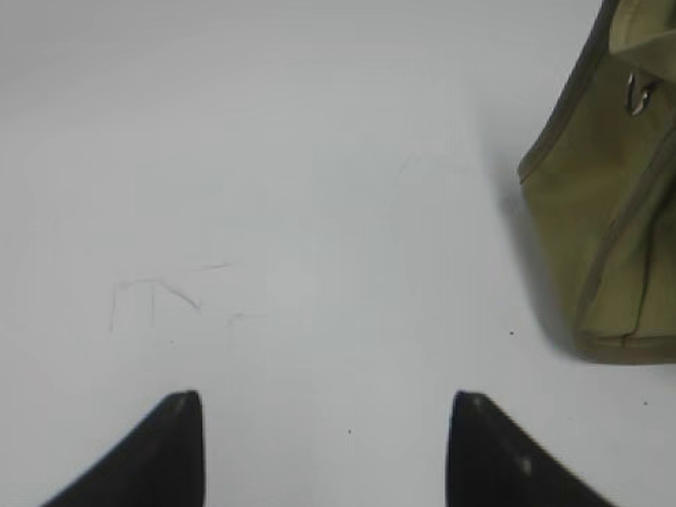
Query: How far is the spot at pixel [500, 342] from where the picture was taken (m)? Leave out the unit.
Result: 0.406
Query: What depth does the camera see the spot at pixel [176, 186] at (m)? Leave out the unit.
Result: 0.487
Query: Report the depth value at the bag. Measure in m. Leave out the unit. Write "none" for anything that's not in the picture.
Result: 0.337
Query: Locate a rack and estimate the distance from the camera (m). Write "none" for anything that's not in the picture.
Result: none
